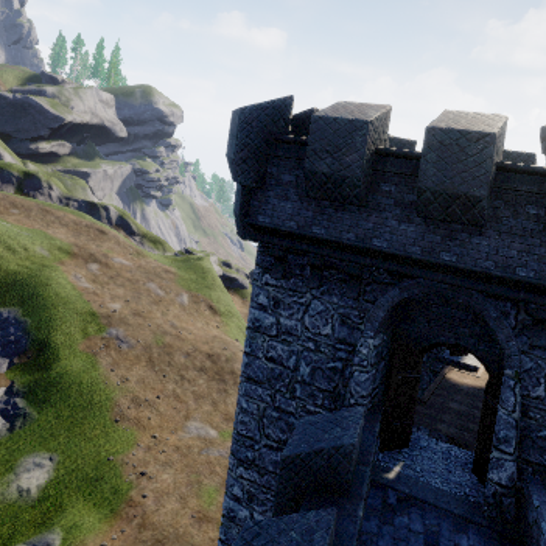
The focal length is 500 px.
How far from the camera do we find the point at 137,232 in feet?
213

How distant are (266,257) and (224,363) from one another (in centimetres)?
2516

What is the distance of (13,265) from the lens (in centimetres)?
4162

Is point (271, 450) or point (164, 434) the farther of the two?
point (164, 434)

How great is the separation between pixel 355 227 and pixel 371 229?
0.37 metres

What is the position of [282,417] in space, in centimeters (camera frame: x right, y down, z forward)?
(34, 339, 1296)

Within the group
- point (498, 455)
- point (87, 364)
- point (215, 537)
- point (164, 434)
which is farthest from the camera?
point (87, 364)

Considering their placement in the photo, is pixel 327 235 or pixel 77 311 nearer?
pixel 327 235

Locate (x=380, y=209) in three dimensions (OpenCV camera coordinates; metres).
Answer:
(2.31, -1.38, 10.32)

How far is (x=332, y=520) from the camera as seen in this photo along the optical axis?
274 inches

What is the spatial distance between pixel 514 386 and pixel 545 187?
13.1 feet

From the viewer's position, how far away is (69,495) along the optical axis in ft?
87.3

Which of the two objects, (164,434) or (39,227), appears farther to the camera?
(39,227)

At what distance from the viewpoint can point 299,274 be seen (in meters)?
12.2

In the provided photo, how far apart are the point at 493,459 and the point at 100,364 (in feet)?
93.6

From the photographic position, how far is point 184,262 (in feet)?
173

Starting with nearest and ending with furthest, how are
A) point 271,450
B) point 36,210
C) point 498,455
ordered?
point 498,455 < point 271,450 < point 36,210

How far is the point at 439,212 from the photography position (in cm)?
931

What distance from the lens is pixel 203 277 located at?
48.3 metres

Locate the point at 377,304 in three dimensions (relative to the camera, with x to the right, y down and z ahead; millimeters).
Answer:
(2360, 641, 11099)

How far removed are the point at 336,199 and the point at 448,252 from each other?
8.54ft

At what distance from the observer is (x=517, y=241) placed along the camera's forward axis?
8916 mm

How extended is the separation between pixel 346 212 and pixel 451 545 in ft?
21.5
